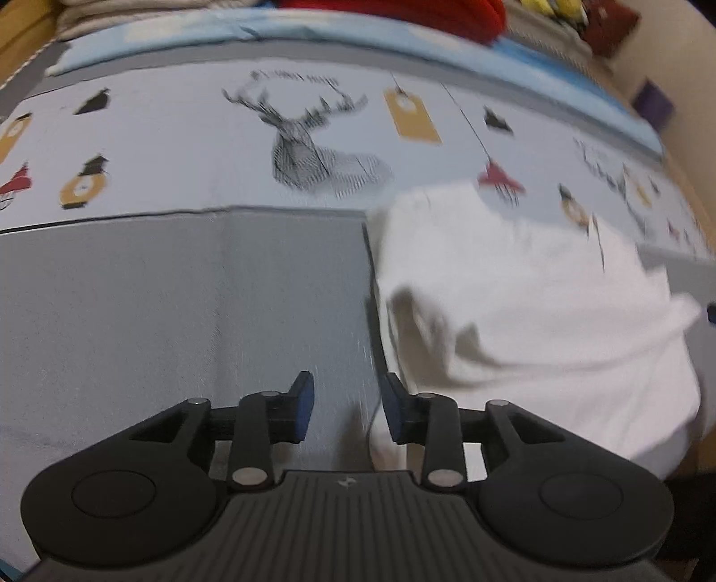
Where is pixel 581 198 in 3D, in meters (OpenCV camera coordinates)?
(0.363, -0.159, 0.412)

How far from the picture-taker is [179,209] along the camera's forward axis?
0.848 feet

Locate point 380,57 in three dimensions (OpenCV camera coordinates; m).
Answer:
(0.051, -0.420, 0.466)

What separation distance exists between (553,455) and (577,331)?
283mm

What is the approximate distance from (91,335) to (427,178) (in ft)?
1.155

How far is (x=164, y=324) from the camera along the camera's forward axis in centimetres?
21.5

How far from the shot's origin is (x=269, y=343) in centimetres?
22.7

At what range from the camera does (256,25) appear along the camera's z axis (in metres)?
0.420

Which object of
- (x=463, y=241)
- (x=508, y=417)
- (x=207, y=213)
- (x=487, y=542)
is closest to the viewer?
(x=487, y=542)

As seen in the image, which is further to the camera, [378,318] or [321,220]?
[321,220]

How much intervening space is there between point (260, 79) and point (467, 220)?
1.080ft

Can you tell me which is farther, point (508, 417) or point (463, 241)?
point (463, 241)

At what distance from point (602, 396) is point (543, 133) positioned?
1.542 feet

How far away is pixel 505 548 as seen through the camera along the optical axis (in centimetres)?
4.0

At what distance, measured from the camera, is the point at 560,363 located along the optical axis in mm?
263

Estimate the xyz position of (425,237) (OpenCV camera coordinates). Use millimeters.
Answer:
(65, -54, 282)

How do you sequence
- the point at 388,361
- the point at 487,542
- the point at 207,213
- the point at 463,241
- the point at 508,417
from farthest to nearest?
the point at 463,241 > the point at 207,213 > the point at 388,361 > the point at 508,417 > the point at 487,542

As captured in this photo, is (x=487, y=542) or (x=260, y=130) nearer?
(x=487, y=542)

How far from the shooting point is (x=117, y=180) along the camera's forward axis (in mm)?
258

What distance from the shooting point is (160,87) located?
1.092 ft

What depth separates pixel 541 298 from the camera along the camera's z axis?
282mm

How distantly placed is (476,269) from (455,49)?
58.0 centimetres

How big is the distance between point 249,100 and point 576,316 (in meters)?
0.445
